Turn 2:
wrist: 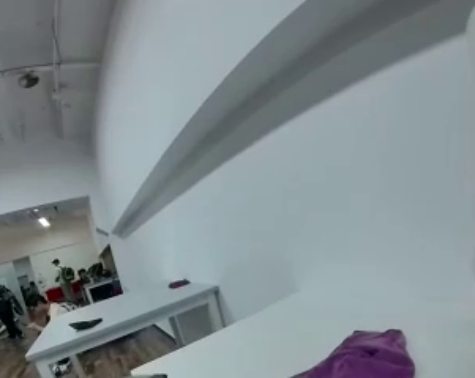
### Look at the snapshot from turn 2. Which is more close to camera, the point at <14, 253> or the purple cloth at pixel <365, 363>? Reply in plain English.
The nearer one is the purple cloth at pixel <365, 363>.

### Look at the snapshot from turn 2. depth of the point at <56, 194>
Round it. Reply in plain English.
The depth is 2.9 m.

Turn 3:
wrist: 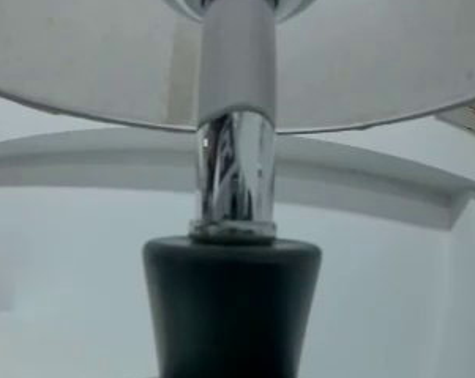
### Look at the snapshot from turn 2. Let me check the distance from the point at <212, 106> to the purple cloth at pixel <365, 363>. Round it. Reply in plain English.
Estimated: 0.9 m.

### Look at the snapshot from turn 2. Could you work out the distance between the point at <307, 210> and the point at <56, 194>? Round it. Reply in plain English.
Approximately 3.5 m.

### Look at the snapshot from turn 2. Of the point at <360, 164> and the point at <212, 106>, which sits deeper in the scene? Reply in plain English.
The point at <212, 106>, by depth.

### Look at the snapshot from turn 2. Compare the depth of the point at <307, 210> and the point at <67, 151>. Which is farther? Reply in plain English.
The point at <67, 151> is deeper.

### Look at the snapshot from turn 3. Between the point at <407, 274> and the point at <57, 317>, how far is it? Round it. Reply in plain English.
Close to 1.3 m.

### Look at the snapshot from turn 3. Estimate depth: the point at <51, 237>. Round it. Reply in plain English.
Maybe 0.8 m.

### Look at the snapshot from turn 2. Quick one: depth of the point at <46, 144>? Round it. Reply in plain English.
Looks like 3.0 m.

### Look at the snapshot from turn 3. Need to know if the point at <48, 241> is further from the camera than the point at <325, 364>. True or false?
True.

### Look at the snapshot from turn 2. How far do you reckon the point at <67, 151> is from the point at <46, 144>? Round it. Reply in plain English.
Estimated: 0.3 m.

